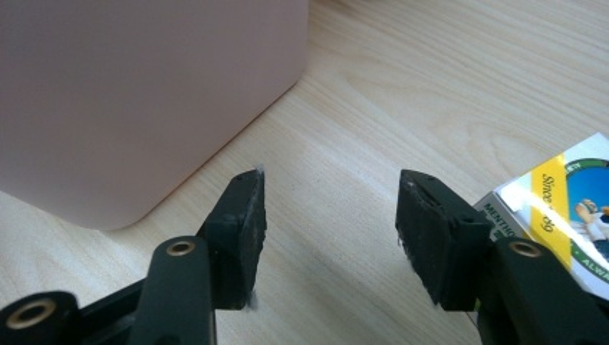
Of the spot at (486, 99) and the pink box located at (145, 94), the more distant from the viewpoint is the spot at (486, 99).
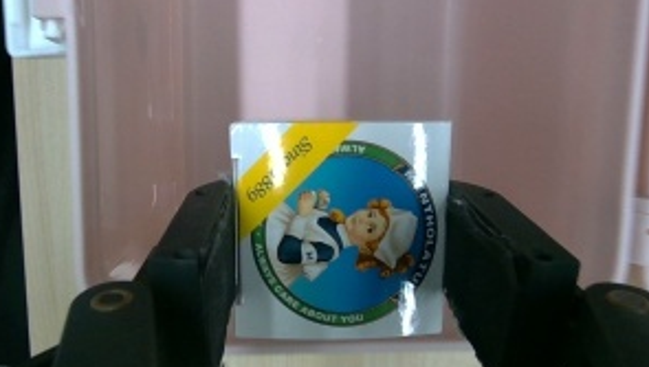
Of the carton located at (337, 227) and the spot at (432, 14), the more distant from the viewpoint is the spot at (432, 14).
